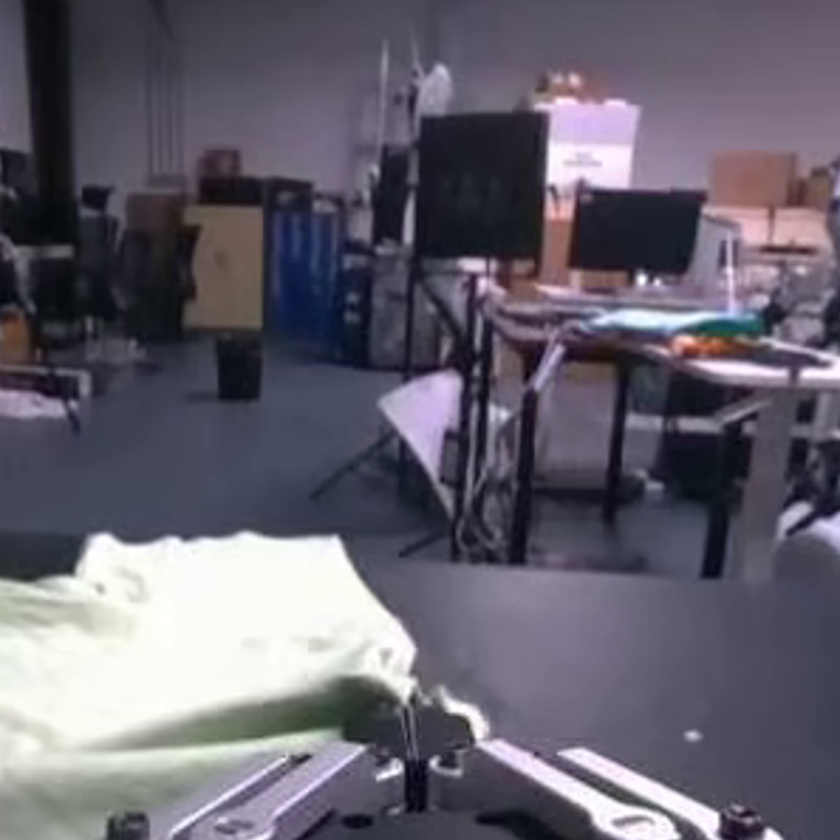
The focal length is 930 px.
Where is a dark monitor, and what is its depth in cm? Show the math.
Location: (632, 227)
Endpoints: (573, 230), (697, 235)
Apparent size = √((697 - 573)² + (235 - 230)²) = 124 px
True size ≈ 48.8 cm
Depth = focal length × true size / apparent size = 930 × 48.8 / 124 = 366.0 cm
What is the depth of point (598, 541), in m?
3.11
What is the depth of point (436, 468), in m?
3.19
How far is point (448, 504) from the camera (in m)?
3.17
